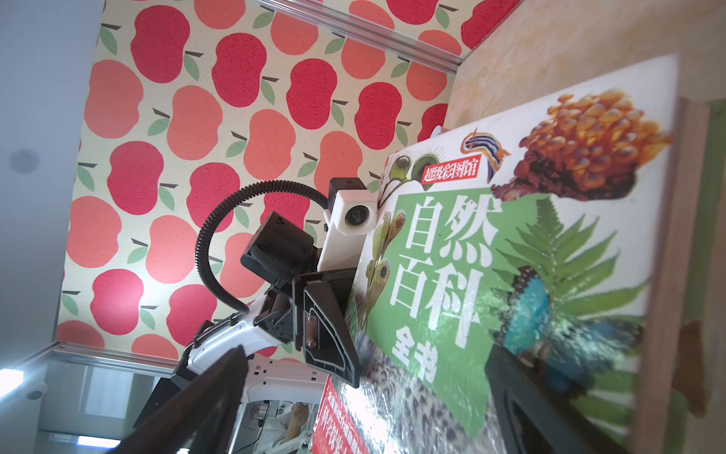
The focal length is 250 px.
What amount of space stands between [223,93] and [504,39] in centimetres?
69.7

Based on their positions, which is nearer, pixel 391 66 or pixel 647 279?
pixel 647 279

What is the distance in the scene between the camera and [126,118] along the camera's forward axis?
686 millimetres

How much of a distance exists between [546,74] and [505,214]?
0.374 meters

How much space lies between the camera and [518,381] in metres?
0.078

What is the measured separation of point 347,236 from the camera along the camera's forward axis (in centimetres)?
21.2

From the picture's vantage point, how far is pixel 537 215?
9.7 centimetres

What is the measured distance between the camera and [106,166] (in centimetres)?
69.6

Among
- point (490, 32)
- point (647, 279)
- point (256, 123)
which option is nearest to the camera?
point (647, 279)

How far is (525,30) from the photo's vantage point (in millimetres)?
433

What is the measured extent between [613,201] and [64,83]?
1134 mm

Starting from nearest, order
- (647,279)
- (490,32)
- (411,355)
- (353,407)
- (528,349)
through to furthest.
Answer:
(647,279) < (528,349) < (411,355) < (353,407) < (490,32)

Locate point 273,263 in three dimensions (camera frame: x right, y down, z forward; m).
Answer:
(-0.098, 0.043, 0.278)

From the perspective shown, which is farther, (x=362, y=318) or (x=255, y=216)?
(x=255, y=216)

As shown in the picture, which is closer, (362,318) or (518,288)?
(518,288)

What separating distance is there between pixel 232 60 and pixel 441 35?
57.3 centimetres

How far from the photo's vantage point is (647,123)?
0.249 ft

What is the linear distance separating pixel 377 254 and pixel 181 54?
830 millimetres

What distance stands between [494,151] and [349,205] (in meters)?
0.102

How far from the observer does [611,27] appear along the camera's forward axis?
279 mm

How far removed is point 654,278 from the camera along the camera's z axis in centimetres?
6.7

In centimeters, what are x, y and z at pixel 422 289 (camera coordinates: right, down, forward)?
(3.3, 3.5, 14.1)

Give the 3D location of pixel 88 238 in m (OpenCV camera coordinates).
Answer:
(-0.776, 0.045, 0.716)
